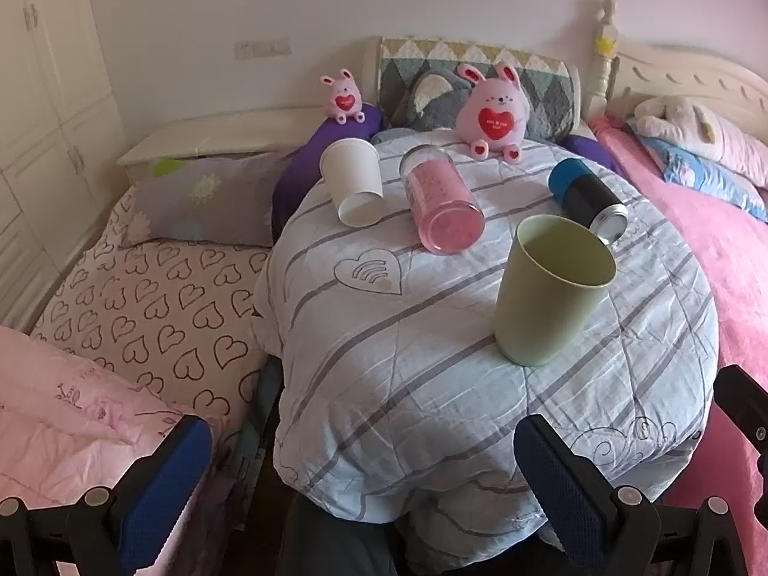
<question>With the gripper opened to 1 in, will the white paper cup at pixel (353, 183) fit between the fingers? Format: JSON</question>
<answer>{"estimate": false}</answer>
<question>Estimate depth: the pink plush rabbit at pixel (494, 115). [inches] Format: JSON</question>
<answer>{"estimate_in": 18.9}</answer>
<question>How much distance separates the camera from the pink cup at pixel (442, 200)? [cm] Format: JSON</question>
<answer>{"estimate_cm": 32.7}</answer>
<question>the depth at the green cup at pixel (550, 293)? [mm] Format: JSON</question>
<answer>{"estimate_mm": 211}</answer>
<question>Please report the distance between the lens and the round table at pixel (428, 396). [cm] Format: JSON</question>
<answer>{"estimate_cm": 27.1}</answer>
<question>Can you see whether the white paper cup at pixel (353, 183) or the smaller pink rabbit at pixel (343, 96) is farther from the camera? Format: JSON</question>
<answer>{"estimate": "smaller pink rabbit"}</answer>
